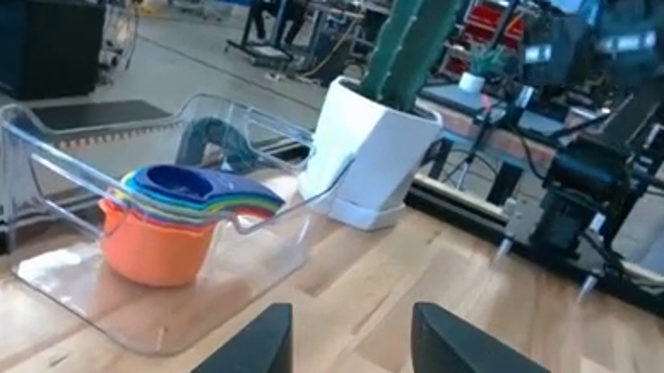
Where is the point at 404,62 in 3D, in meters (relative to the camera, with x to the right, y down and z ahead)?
(0.076, -0.130, 0.605)

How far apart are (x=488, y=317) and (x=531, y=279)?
0.151 m

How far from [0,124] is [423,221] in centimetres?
51.8

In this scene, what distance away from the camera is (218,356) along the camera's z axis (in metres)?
0.078

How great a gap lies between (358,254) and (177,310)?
23.2 centimetres

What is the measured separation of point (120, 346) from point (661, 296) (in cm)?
62.5

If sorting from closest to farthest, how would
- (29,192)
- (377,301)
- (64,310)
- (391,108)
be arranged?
(64,310) → (29,192) → (377,301) → (391,108)

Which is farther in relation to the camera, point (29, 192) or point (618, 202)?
point (618, 202)

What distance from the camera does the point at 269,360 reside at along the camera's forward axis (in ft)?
0.252

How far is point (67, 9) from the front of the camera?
314.9 cm

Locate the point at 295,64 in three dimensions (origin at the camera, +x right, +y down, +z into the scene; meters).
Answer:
(-0.365, -1.180, 5.500)

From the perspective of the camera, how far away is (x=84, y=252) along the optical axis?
1.356 feet

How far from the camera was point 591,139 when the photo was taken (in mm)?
684

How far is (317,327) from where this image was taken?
41.9 centimetres

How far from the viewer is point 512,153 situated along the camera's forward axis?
1.742 metres

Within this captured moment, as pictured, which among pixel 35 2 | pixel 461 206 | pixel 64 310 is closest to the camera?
pixel 64 310

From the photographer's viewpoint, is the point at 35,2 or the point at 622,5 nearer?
the point at 622,5

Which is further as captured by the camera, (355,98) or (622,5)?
(355,98)

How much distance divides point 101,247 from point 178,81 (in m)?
4.043

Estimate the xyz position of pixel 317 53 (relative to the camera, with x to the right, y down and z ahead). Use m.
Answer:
(-0.146, -1.254, 5.407)

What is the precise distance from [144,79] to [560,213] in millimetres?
3789

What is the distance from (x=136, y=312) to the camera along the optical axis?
0.367 metres

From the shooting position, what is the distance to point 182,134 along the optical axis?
0.659 metres
